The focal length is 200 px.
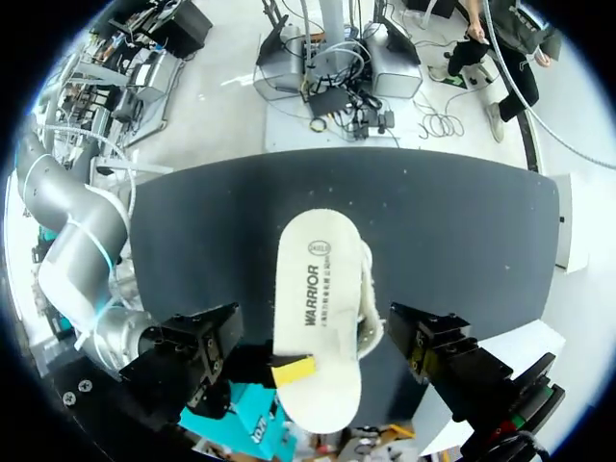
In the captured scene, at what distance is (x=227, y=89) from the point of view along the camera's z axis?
102.3cm

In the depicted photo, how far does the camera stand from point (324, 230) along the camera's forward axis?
0.153 m

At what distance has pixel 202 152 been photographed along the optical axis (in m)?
1.103

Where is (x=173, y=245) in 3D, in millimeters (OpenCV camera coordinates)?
(-308, 20, 371)

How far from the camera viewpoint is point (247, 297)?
355 millimetres

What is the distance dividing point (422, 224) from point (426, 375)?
0.909 ft

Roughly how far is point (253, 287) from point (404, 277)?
26.4 centimetres

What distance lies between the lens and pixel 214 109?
1054mm

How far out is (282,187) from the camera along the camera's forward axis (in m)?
0.319

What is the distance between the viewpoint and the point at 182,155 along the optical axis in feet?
3.711

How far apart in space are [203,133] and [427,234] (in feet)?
4.581

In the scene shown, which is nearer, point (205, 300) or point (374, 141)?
point (205, 300)

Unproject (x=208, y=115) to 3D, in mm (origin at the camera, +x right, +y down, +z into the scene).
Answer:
(-718, -829, 1065)

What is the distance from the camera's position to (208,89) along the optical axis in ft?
3.415

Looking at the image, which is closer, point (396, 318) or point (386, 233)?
point (396, 318)

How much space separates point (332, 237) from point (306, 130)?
3.077 ft

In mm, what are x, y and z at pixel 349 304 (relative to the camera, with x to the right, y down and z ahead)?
(28, 53, 152)

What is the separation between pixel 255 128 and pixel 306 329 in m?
1.173

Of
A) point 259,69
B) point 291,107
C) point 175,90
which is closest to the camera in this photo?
point 259,69

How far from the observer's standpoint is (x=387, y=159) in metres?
0.289

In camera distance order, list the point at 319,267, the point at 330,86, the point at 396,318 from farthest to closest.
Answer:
the point at 330,86, the point at 319,267, the point at 396,318

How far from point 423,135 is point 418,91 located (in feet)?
1.014

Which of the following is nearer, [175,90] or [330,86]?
[330,86]
